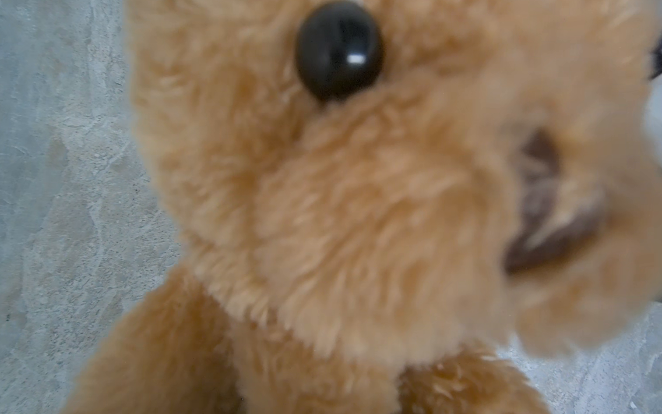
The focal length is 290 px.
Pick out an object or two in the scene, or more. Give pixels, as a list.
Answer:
- teddy bear (366, 203)

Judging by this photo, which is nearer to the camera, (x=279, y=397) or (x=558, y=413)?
(x=279, y=397)

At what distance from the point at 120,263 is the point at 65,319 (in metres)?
0.048

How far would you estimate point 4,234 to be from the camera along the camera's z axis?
0.663 ft

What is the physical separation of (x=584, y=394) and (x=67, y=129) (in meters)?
0.519

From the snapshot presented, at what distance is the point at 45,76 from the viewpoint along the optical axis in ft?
0.768

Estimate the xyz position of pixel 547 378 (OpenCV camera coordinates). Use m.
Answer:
(0.206, 0.153, 0.287)

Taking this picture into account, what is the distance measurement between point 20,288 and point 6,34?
0.199 meters

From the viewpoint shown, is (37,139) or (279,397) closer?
(279,397)

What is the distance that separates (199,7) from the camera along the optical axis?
2.24 inches

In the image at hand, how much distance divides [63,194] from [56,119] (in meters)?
0.060

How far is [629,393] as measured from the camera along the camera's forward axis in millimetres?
308

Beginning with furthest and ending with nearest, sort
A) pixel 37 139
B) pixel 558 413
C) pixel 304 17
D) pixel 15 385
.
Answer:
pixel 558 413 → pixel 37 139 → pixel 15 385 → pixel 304 17

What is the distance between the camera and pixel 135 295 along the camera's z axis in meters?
0.215

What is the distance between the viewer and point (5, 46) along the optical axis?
231 mm

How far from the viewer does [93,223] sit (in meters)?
0.219

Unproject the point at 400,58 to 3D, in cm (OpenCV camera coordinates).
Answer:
(1.2, -2.5, 5.4)

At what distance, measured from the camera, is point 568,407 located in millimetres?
286
